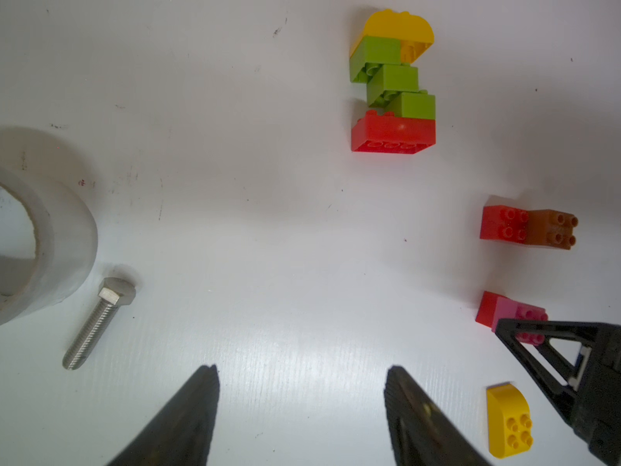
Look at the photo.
how much further does the gripper need to advance to be level with the tape roll at pixel column 9, row 285
I need it in centimetres. Number only. 8.8
How far laterally do the gripper fingers have to travel to be aligned with the bolt at pixel column 118, row 290? I need it in centimetres. Number only. Count right as positive. -13.1
Where does the tape roll at pixel column 9, row 285 sit laterally compared with the fingertips? I need it in centimetres. Number only. Positive means right. -21.1
